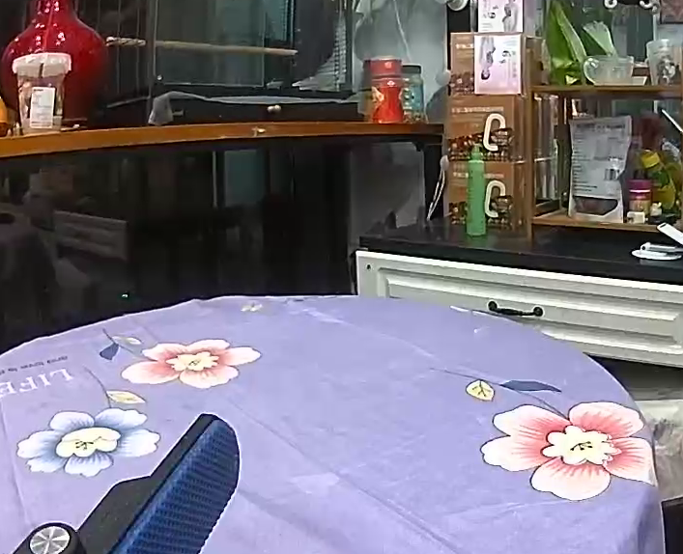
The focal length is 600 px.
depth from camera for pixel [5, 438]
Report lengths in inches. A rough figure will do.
20 in
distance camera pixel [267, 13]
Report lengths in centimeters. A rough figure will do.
161 cm
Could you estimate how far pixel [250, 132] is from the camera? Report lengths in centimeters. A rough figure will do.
107 cm
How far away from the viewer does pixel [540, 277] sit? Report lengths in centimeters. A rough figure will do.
105 cm
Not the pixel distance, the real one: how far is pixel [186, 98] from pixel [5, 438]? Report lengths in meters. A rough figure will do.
0.71 m
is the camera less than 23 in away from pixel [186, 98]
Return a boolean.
False
